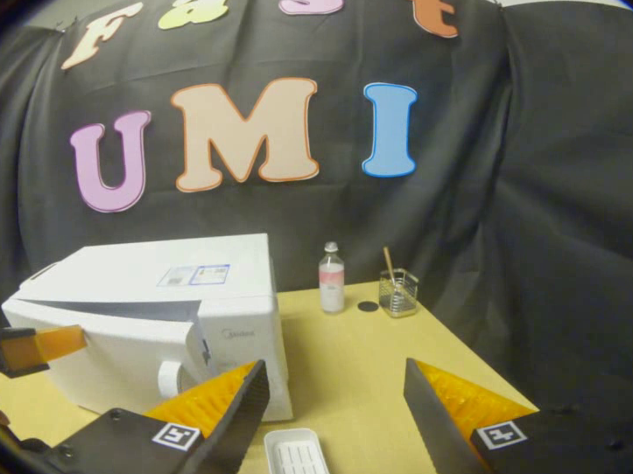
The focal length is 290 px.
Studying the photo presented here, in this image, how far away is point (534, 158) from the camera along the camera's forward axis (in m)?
0.625

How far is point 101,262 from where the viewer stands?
38.0 centimetres

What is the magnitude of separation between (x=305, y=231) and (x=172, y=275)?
0.446 metres

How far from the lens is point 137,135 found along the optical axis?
0.578m

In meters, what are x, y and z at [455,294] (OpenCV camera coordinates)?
(0.500, 0.231, 0.904)

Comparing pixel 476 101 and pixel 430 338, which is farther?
pixel 476 101

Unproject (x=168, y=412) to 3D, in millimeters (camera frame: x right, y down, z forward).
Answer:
(-60, 76, 77)

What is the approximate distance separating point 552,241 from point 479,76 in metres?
0.625

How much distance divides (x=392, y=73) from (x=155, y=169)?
2.248 feet

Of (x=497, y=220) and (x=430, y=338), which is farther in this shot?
(x=497, y=220)

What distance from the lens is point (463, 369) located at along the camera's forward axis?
430 millimetres

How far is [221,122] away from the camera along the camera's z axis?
60.5 cm

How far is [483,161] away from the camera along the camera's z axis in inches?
29.06

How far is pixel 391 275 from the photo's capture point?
68.1 cm

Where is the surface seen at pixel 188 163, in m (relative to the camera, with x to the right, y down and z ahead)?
(-0.320, -0.211, 0.626)

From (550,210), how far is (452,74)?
21.50 inches

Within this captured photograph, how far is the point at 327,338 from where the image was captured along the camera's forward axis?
0.580 metres

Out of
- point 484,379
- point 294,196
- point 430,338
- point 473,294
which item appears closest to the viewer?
point 484,379

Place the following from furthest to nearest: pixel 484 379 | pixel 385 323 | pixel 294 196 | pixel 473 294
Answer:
1. pixel 473 294
2. pixel 294 196
3. pixel 385 323
4. pixel 484 379

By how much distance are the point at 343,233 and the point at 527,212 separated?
0.586m

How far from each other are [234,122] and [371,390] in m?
0.713

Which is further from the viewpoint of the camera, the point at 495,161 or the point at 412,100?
the point at 495,161

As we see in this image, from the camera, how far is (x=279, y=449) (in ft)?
0.898
